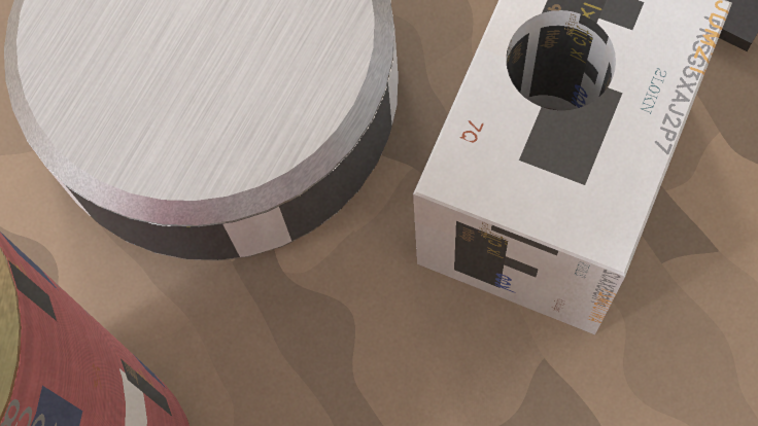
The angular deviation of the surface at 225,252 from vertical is 0°.
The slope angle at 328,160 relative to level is 45°.
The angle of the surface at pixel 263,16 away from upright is 90°.
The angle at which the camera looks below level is 72°.
